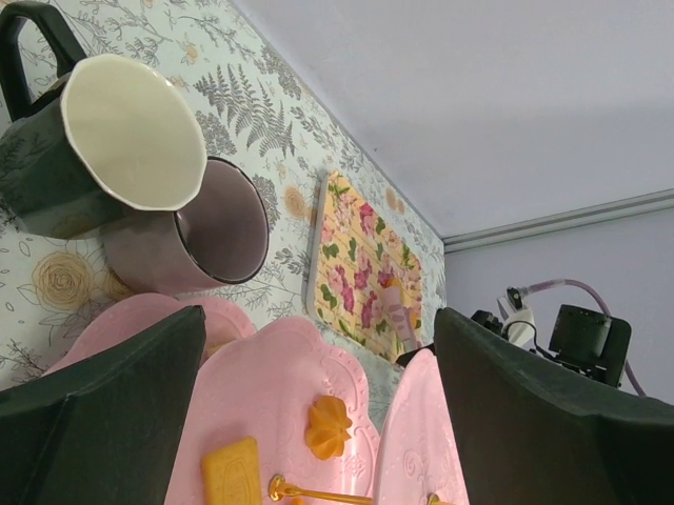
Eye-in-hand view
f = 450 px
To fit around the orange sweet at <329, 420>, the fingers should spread 28 mm.
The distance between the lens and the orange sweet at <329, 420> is 307 mm.
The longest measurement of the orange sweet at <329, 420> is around 42 mm.
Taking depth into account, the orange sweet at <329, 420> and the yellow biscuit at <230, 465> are 87 mm apart.
